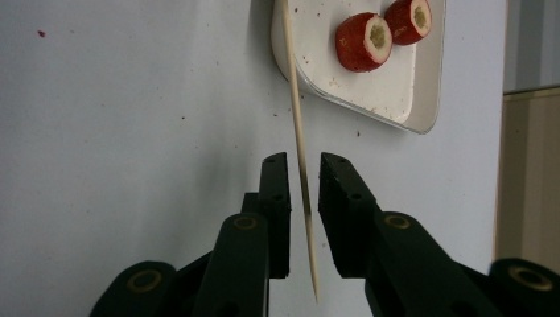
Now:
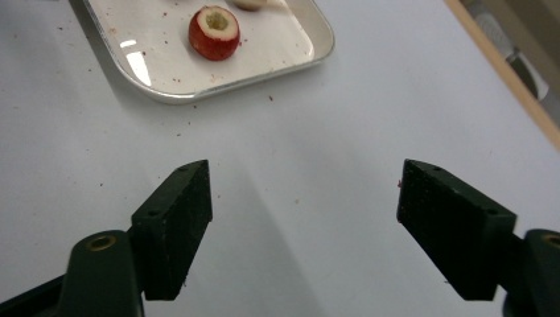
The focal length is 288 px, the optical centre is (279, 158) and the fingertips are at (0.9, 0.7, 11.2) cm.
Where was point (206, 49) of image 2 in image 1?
[351, 54]
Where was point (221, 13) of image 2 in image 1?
[384, 31]
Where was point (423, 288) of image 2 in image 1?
out of view
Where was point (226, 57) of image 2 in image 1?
[356, 71]
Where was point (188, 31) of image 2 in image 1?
[345, 21]
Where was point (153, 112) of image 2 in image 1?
[268, 76]
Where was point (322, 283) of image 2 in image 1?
out of view
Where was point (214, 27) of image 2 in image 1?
[371, 39]
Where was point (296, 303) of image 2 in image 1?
out of view
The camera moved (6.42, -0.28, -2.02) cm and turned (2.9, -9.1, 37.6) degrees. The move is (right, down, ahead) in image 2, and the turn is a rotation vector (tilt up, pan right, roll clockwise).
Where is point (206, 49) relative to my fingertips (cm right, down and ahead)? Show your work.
Match in image 1: (351, 54)
Lens distortion: small
Corrected for the turn = (351, 54) rotated by (-2.9, 9.1, -37.6) degrees = (320, 29)
Parallax in x = 320 - 206 = 114 px
Pixels from centre = 320 - 279 = 41 px
Depth = (focal length * move right - pixels from centre * move ahead) / parallax = (288 * 6.42 - 41 * (-2.02)) / 114 = (1848.96 - (-82.82)) / 114 = 1931.78 / 114 = 16.9 cm
Right of the camera = (x - centre x) * depth / focal length = (206 - 279) * 16.9 / 288 = -4.3 cm
Down from the camera = (y - centre y) * depth / focal length = (49 - 158) * 16.9 / 288 = -6.4 cm
From the fingertips = (right, down, depth) - fingertips = (-4.3, -6.4, 16.9) - (0.9, 0.7, 11.2) = (-5.2, -7.1, 5.7) cm
If I closed now, would that point be between the fingertips? no
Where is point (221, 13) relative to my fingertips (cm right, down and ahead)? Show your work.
Match in image 1: (384, 31)
Lens distortion: small
Corrected for the turn = (384, 31) rotated by (-2.9, 9.1, -37.6) degrees = (332, -11)
Parallax in x = 332 - 221 = 111 px
Pixels from centre = 332 - 279 = 53 px
Depth = (focal length * move right - pixels from centre * move ahead) / parallax = (288 * 6.42 - 53 * (-2.02)) / 111 = (1848.96 - (-107.06)) / 111 = 1956.02 / 111 = 17.6 cm
Right of the camera = (x - centre x) * depth / focal length = (221 - 279) * 17.6 / 288 = -3.5 cm
Down from the camera = (y - centre y) * depth / focal length = (13 - 158) * 17.6 / 288 = -8.9 cm
From the fingertips = (right, down, depth) - fingertips = (-3.5, -8.9, 17.6) - (0.9, 0.7, 11.2) = (-4.4, -9.6, 6.4) cm
If I closed now, would that point be between the fingertips? no
